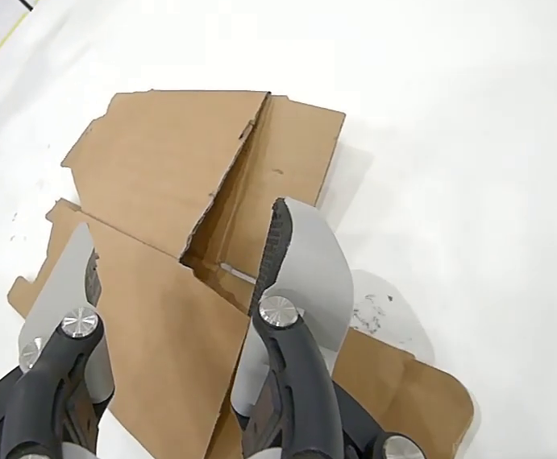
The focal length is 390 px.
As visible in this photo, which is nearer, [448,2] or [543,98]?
[543,98]

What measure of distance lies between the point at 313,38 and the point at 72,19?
323 mm

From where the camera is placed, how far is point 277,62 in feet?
0.69

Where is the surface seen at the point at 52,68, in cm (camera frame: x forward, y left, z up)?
(35.0, 23.0, 16.4)

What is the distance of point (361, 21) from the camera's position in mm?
198

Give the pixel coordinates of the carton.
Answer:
[167,153]

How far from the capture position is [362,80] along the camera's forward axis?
18.4 centimetres

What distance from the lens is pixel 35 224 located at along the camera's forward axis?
252 millimetres

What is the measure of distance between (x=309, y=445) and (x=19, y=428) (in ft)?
0.16

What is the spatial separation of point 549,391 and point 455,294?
3.4cm

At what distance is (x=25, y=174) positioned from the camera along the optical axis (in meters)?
0.29

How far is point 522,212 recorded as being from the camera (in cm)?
13.6

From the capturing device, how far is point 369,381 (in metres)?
0.12

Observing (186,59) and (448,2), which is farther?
(186,59)

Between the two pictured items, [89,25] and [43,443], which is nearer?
[43,443]

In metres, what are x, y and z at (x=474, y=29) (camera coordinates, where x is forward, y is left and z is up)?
(0.170, -0.078, 0.080)

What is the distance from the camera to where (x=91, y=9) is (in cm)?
36.3

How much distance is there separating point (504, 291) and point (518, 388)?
0.089 feet
